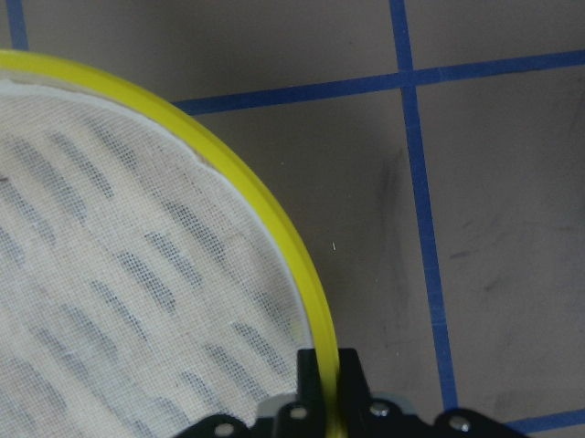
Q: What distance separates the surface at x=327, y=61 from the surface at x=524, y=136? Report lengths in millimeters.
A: Estimated: 139 millimeters.
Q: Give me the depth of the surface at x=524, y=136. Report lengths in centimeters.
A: I'd estimate 27.9 centimeters.
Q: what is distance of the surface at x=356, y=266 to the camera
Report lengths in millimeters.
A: It's roughly 275 millimeters from the lens.
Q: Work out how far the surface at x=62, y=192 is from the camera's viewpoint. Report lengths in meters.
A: Somewhere near 0.187 meters.
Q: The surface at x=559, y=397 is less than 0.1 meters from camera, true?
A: no
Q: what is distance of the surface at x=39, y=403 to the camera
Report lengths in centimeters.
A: Looks like 19.3 centimeters.
